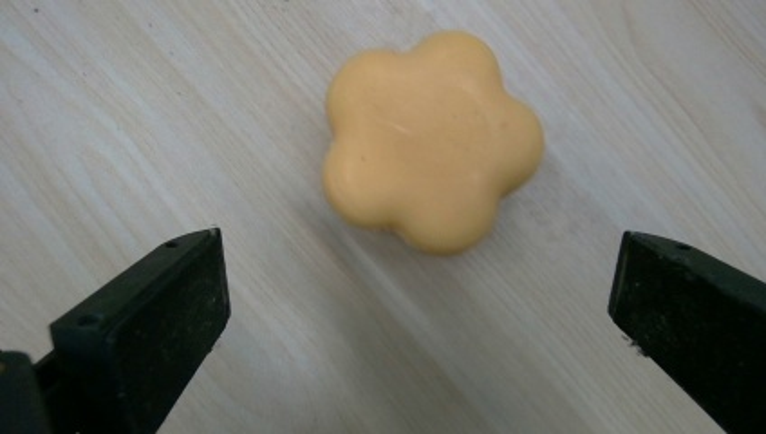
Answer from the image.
Prompt: Check whether the soap measures more than 100 millimetres from side to side.
Response: no

Prompt: how far away is the soap from the camera in this shot
No need to be exact. Spell it out.
Response: one hundred eight millimetres

